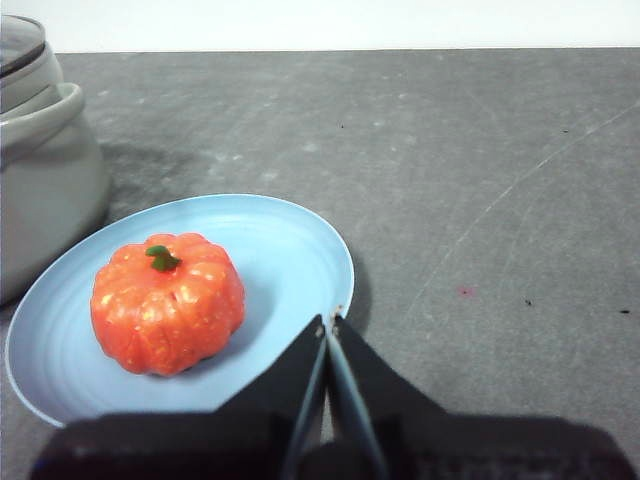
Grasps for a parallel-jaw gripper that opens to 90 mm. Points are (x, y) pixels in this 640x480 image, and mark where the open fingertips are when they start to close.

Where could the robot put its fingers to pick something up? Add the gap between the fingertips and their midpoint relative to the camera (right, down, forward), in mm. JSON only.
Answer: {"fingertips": [[80, 333], [245, 265]], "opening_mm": 90, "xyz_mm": [-87, 32, 246]}

